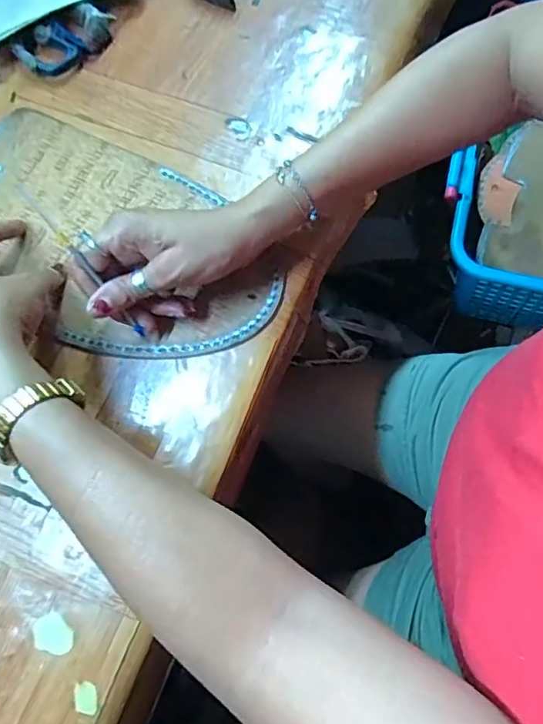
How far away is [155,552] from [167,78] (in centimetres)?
40.8

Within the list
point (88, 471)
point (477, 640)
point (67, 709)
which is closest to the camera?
point (477, 640)

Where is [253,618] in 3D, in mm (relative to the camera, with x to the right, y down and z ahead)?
(-6, 127, 272)

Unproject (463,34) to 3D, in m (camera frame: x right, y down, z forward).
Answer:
(0.130, -0.220, 0.331)

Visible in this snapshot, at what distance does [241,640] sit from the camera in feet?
0.874

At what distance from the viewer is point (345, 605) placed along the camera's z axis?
0.290 meters

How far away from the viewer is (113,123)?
18.82 inches

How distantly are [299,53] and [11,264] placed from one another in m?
0.305

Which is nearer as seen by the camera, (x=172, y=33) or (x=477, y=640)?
(x=477, y=640)

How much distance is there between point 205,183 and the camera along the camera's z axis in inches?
17.37

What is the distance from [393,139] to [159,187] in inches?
7.81

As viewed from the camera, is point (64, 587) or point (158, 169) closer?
point (64, 587)

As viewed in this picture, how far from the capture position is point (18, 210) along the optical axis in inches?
18.17

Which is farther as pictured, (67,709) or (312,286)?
(312,286)

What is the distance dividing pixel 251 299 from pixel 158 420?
0.363 ft

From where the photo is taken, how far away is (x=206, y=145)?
1.483 feet

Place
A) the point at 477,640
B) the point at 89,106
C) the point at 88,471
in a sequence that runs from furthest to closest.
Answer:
the point at 89,106 → the point at 88,471 → the point at 477,640

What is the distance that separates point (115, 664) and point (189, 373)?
189mm

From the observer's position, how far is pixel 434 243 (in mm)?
882

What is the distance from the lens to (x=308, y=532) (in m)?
0.834

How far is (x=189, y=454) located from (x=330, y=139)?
0.782 ft

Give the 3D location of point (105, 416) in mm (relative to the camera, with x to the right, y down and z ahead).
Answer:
(-115, 38, 402)

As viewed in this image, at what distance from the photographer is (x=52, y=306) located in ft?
1.403
